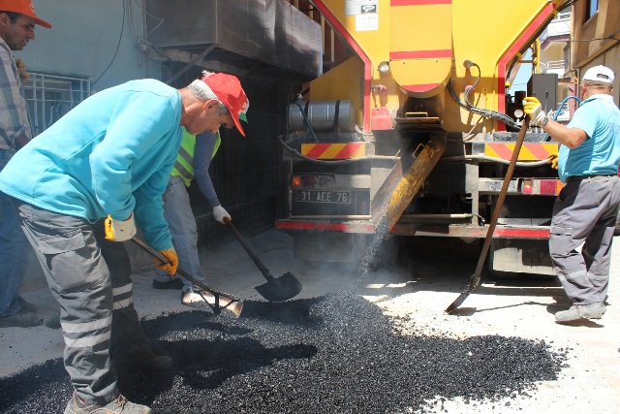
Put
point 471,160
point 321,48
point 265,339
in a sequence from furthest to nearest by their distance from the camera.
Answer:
point 321,48 → point 471,160 → point 265,339

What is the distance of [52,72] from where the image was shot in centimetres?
448

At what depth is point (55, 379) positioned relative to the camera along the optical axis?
296 centimetres

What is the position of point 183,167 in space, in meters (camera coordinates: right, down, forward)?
(-1.00, -0.32, 4.43)

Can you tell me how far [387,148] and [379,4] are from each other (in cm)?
127

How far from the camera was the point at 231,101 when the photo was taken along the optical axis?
2557 mm

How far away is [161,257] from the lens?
283cm

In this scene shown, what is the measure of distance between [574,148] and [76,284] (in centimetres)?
348

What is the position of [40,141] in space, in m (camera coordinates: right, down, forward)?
(-1.16, -0.28, 2.41)

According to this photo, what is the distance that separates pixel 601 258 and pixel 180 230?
3.25 meters

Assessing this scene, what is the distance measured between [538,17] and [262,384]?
12.2 feet

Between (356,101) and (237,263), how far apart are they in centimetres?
217

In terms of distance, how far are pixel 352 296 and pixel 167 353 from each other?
1.59 meters

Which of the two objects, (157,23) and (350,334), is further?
(157,23)

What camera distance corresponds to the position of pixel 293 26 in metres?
7.61

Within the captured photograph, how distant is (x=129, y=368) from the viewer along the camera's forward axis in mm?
2949

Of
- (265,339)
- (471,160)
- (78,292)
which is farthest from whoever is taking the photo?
(471,160)

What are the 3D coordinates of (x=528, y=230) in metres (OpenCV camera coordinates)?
(1.79, 0.19, 4.57)

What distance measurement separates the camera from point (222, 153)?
6.72 metres

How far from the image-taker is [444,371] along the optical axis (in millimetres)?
3127

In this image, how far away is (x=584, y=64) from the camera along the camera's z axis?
56.8 feet

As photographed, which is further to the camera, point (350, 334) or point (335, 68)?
point (335, 68)

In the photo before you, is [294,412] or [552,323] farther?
[552,323]
